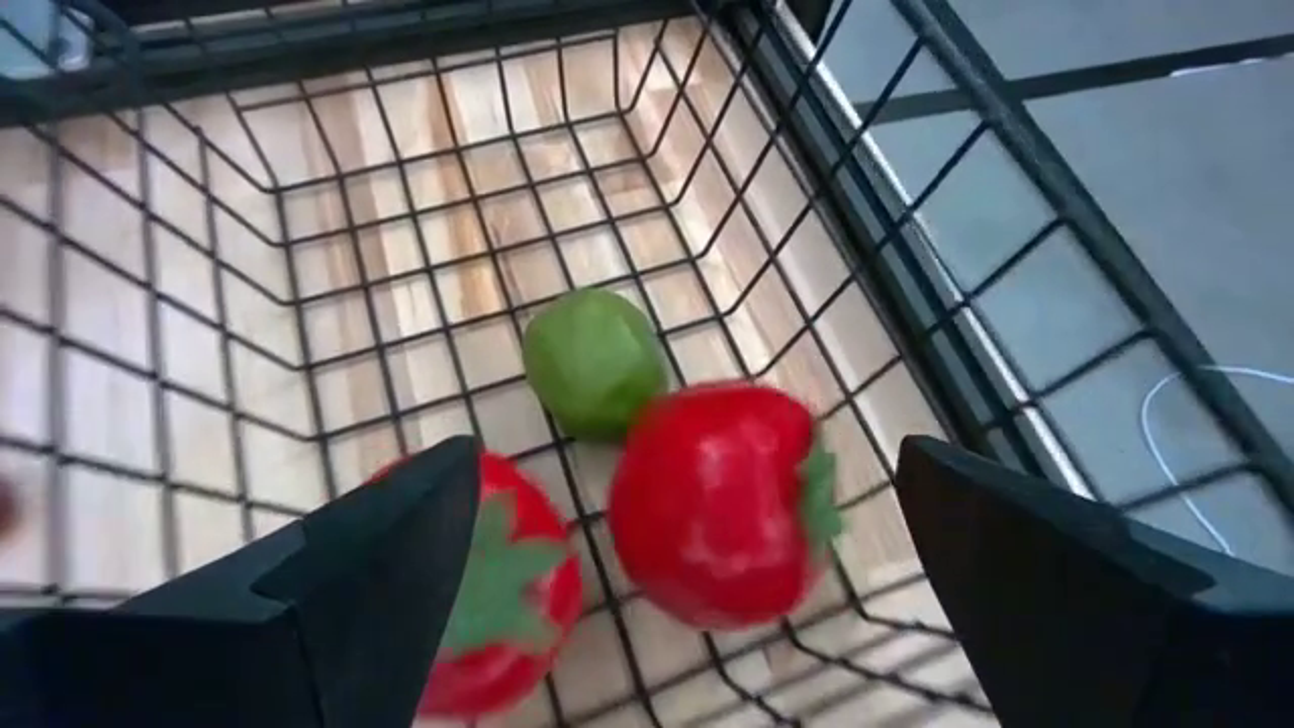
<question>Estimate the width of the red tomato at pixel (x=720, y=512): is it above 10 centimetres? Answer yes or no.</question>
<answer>no</answer>
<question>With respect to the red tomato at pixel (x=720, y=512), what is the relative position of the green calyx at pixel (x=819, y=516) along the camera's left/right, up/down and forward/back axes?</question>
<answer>right by 2.8 centimetres, down by 0.4 centimetres, forward by 1.2 centimetres</answer>
